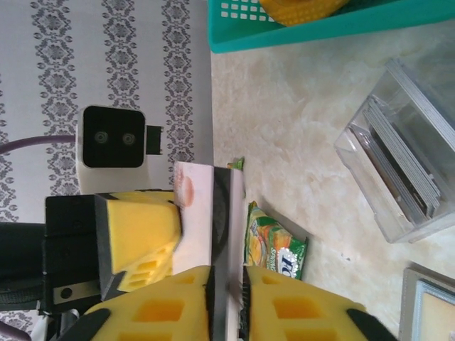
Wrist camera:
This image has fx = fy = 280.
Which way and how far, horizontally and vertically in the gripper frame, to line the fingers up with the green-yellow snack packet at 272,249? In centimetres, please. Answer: right 6.8, down 21.4
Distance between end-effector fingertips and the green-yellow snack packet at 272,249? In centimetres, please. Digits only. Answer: 34.4
